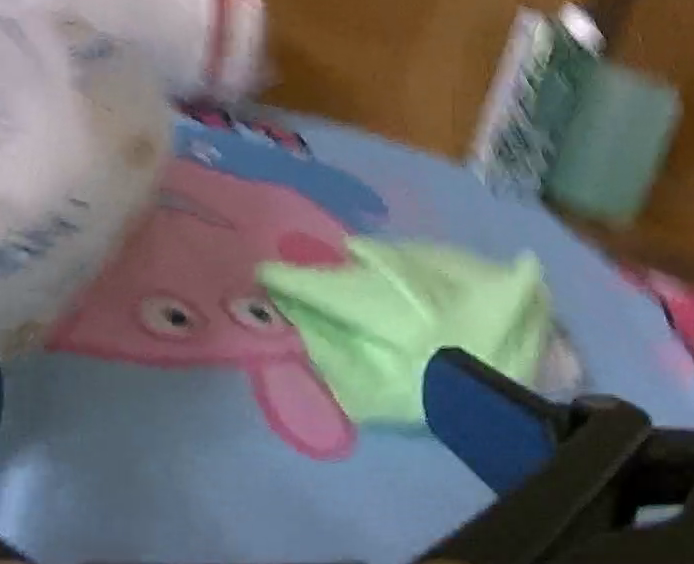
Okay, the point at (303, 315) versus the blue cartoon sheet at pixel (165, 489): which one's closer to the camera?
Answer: blue cartoon sheet at pixel (165, 489)
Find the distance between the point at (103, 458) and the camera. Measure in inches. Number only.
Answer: 6.7
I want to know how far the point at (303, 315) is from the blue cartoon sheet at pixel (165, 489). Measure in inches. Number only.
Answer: 3.6
